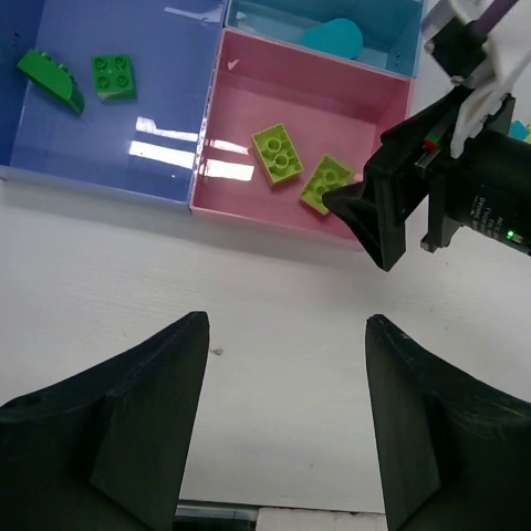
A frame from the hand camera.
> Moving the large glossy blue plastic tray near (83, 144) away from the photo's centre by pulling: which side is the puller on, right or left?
Left.
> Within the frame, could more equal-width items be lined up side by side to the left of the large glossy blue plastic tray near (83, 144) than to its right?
No.
